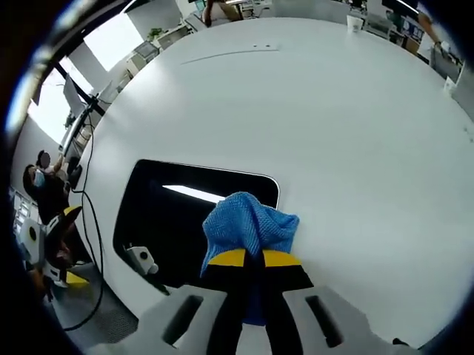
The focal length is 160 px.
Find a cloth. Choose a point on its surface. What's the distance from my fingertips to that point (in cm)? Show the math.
Where the fingertips would meet: at (258, 243), depth ≈ 12.8 cm
Cloth: at (241, 223), depth ≈ 10.2 cm
Ahead = object depth - fingertip depth = 10.2 - 12.8 = -2.6 cm
Right of the fingertips ≈ -1.4 cm
Down from the fingertips ≈ -2.6 cm
Total distance = √(ahead² + right² + down²) = √((-2.6)² + (-1.4)² + (-2.6)²) = 3.9 cm
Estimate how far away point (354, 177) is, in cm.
13.4
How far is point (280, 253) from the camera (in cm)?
9.5
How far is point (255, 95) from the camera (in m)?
0.206
